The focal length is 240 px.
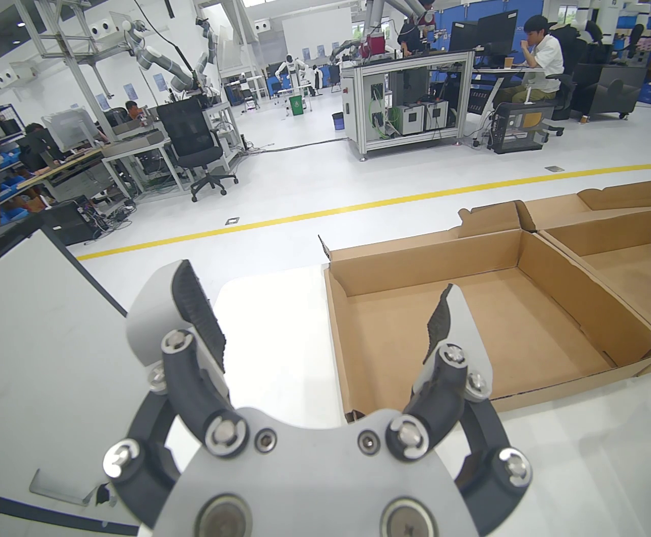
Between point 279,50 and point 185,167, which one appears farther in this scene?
point 279,50

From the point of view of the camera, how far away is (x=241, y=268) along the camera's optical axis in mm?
1742

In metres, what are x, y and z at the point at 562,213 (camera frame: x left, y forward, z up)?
(-0.577, 0.534, 0.137)

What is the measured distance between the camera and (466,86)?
252.3 cm

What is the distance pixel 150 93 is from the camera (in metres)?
3.790

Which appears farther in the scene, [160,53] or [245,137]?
[245,137]

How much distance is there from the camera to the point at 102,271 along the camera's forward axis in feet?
6.784

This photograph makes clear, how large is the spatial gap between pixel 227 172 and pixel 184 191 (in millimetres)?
639

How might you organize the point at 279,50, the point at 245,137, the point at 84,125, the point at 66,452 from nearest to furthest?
the point at 66,452
the point at 84,125
the point at 245,137
the point at 279,50

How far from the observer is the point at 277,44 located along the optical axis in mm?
5219

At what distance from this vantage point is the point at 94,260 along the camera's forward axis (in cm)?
224.9

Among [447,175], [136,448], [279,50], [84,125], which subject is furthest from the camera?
[279,50]

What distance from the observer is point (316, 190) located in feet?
8.149

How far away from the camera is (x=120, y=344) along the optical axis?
1.727 ft

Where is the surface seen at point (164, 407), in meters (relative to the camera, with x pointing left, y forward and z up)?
(0.049, 0.075, -0.043)

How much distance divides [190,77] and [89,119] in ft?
5.730

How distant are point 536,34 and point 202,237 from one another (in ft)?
12.769

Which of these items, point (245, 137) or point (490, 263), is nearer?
point (490, 263)

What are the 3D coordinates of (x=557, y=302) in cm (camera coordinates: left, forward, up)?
(-33.6, 32.0, -4.2)

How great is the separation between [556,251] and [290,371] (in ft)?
1.309

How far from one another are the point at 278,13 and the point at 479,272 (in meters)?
7.096

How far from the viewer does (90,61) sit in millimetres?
2978

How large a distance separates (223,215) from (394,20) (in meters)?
3.846
